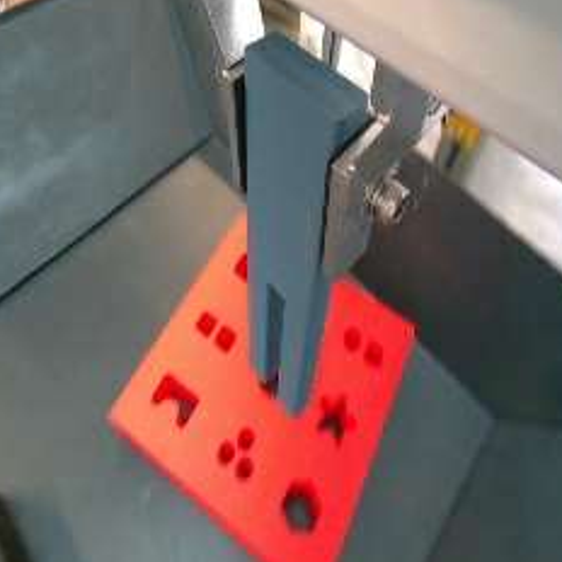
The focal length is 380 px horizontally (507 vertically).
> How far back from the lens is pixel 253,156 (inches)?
5.5
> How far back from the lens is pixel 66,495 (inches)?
14.7
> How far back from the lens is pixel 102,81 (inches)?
20.1
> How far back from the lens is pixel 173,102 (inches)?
22.1
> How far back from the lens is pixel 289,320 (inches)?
6.7
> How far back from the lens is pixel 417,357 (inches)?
18.0
